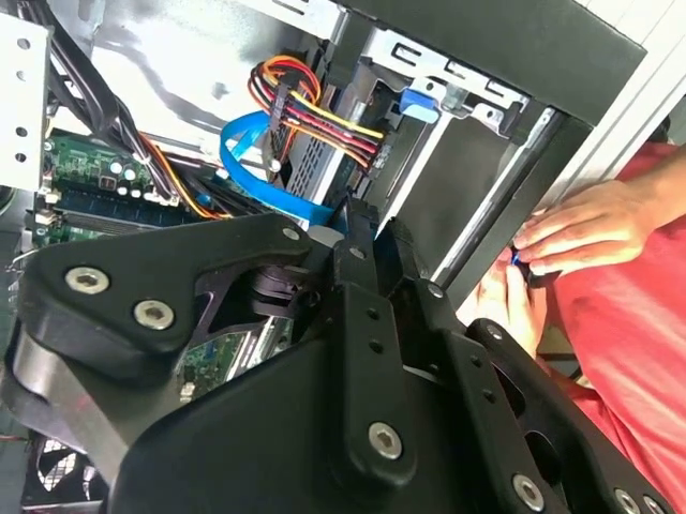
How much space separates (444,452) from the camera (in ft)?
0.244

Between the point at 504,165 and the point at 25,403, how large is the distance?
0.681ft

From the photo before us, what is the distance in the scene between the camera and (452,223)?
0.247 metres

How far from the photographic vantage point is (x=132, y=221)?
0.306 m

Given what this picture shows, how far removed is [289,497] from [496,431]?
0.038 meters

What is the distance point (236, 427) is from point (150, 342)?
18mm

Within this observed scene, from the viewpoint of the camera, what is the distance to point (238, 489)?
0.055 metres

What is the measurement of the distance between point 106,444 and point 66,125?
29.7 cm

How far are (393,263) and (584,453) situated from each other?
71mm

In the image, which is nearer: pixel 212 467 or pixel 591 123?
pixel 212 467

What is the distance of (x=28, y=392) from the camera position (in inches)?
2.84

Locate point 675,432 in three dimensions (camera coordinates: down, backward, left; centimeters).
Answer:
(22.9, -54.2, -43.2)

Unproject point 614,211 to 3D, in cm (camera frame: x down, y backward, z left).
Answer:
(-4.5, -43.4, -28.2)

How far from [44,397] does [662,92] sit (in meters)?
0.544

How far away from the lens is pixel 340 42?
151 mm

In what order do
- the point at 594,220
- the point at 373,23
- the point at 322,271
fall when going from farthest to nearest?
the point at 594,220 > the point at 373,23 > the point at 322,271

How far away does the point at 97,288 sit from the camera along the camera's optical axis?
0.222 feet

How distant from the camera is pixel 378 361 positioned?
0.256 feet

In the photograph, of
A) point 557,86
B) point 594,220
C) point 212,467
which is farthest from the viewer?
point 594,220

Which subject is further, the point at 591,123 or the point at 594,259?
the point at 594,259

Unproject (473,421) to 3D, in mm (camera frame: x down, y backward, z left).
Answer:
(29, -75, -23)

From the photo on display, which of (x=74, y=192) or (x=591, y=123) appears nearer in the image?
(x=591, y=123)

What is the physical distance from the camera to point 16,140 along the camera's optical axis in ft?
0.487
